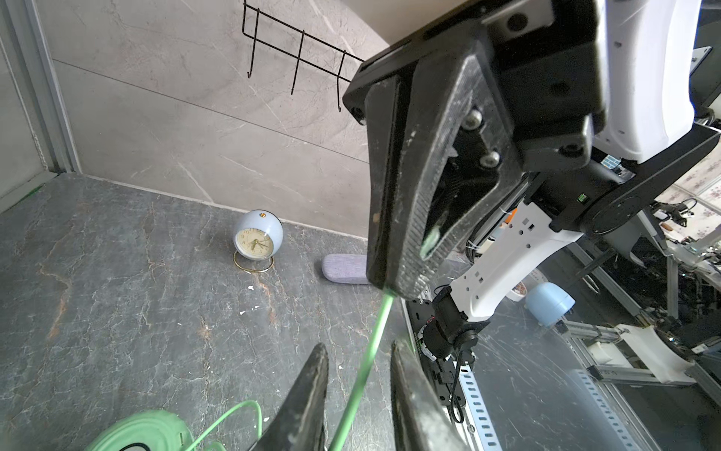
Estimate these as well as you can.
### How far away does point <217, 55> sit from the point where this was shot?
Looks like 0.450 metres.

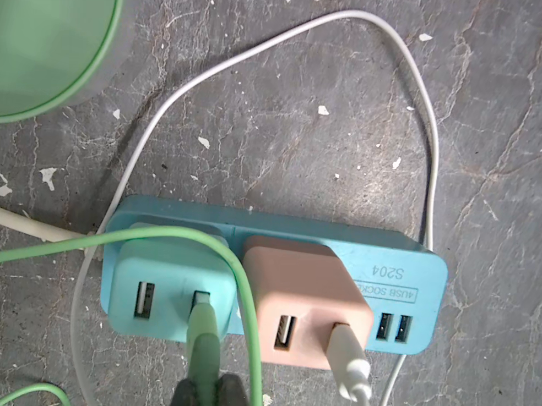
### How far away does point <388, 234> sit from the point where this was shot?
Looks like 0.203 metres.

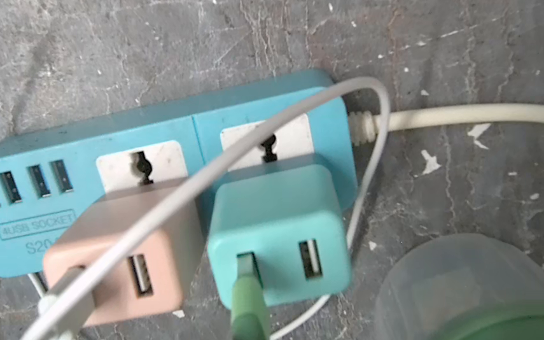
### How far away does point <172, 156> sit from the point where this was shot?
Looks like 0.159 metres.

